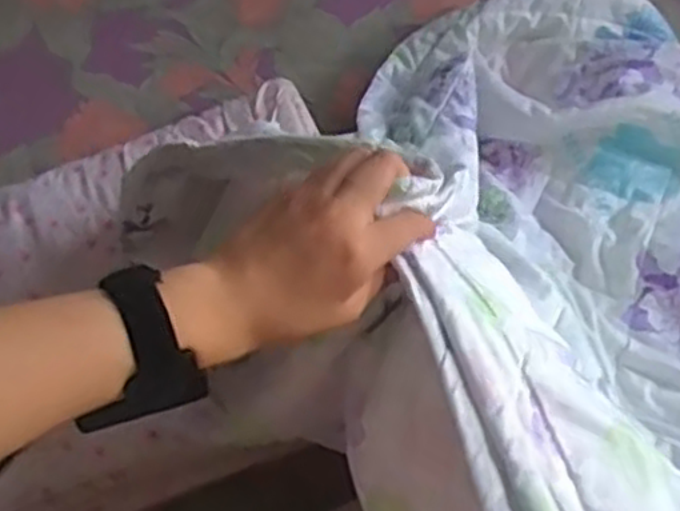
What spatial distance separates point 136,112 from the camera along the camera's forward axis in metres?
0.929

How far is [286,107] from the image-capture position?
80.1 cm

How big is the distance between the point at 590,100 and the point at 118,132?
0.487m

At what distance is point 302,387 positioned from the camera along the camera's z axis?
564 mm

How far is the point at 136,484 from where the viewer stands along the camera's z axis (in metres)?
0.702

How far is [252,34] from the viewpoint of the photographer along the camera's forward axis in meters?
0.941

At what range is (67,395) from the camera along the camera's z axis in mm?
386

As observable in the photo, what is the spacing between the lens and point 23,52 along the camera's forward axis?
0.954 metres

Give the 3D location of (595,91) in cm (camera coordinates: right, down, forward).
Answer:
(23.6, -15.3, 80.0)

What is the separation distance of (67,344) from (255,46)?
0.622 metres

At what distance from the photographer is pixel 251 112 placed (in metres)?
0.808

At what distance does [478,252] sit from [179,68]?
21.06 inches

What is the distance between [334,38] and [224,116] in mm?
204

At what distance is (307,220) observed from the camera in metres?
0.437

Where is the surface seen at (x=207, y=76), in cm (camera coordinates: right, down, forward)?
(-14.7, -19.8, 94.6)

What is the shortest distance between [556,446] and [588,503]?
0.031 metres

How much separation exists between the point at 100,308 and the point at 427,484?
0.211 m

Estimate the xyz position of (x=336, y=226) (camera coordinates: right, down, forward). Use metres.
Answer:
(-0.002, -0.015, 0.430)
